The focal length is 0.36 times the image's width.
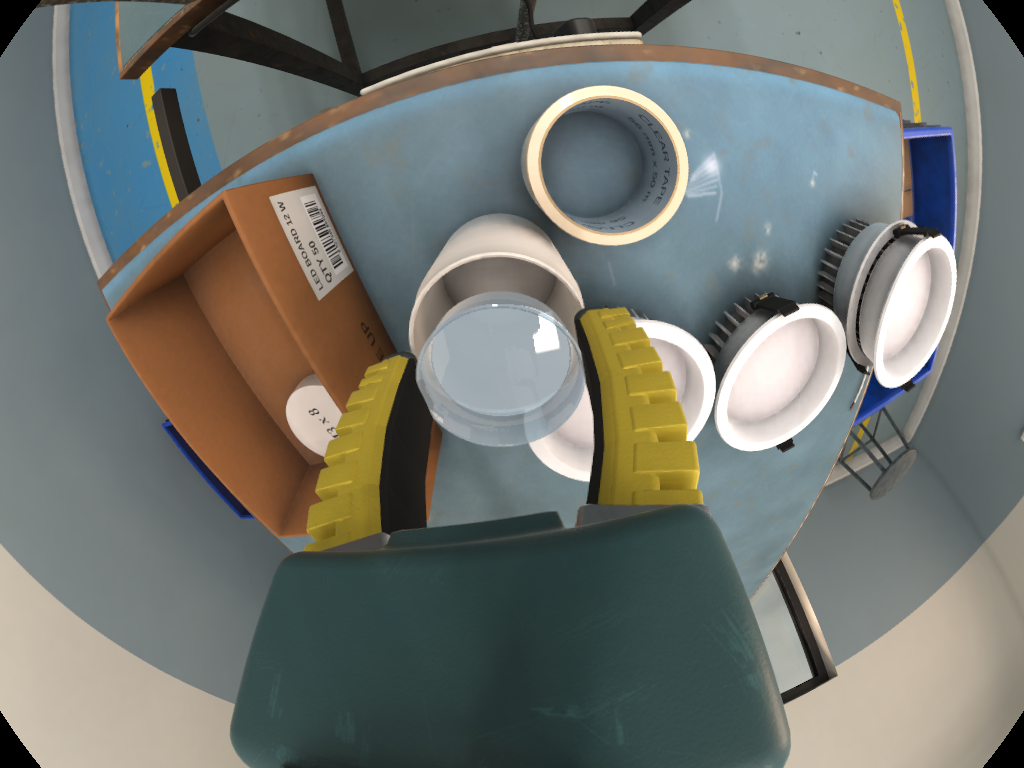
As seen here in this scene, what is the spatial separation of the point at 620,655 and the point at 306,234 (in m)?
0.24

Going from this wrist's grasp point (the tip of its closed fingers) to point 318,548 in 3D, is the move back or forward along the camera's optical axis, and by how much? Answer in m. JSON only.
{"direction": "back", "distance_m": 0.074}

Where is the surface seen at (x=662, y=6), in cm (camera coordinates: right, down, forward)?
(27.4, -68.8, 36.8)

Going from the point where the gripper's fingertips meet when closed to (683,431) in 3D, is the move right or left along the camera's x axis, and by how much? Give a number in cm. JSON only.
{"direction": "right", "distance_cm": 4.2}

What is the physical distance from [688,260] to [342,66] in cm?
72.5

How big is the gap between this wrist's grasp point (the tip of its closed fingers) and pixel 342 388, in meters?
0.11

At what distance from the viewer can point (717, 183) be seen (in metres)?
0.21

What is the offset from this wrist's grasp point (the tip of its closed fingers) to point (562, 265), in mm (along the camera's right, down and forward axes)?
(28, -49, 23)

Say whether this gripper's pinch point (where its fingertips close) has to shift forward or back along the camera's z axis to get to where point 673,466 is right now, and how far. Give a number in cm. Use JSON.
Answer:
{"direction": "back", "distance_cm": 7.6}

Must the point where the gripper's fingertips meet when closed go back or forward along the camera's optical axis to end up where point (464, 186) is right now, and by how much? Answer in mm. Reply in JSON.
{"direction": "forward", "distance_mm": 77}

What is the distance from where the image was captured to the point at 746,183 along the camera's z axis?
21.0 centimetres

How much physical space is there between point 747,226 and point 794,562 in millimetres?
1999

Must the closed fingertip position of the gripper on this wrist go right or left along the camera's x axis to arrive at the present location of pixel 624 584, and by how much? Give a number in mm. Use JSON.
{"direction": "right", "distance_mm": 19}

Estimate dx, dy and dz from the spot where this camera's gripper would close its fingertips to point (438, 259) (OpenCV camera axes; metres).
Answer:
(-0.031, -0.053, 0.027)

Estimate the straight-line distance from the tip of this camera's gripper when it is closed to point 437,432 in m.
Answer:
0.20

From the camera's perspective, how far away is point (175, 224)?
0.20 metres

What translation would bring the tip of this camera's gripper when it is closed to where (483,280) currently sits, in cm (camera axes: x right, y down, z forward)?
(-1.6, -6.8, 11.4)

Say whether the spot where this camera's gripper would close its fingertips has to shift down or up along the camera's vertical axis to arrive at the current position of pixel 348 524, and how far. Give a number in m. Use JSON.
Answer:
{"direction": "down", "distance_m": 0.038}

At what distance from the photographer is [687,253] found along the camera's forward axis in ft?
0.80

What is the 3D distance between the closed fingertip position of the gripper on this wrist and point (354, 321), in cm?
13.9
